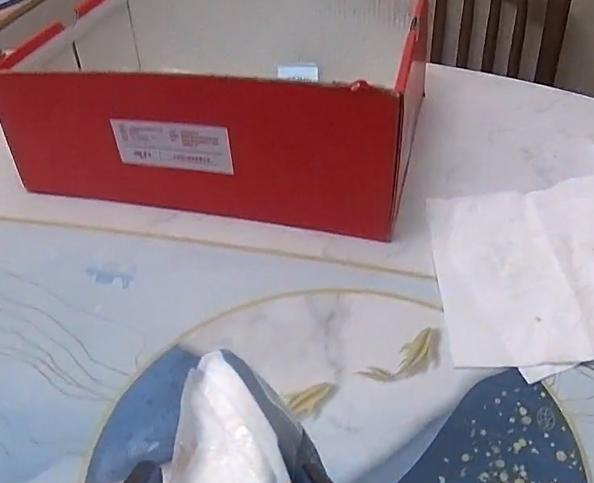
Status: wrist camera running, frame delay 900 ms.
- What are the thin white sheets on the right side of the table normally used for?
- They look like tissues or napkins, which are normally used for wiping things clean.
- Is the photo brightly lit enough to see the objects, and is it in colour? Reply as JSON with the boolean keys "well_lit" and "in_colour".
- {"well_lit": true, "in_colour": true}
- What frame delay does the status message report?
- The status message reports a frame delay of 900 ms.
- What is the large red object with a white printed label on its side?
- It is an open cardboard box.
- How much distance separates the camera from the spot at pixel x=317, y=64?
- Somewhere near 20.9 in.
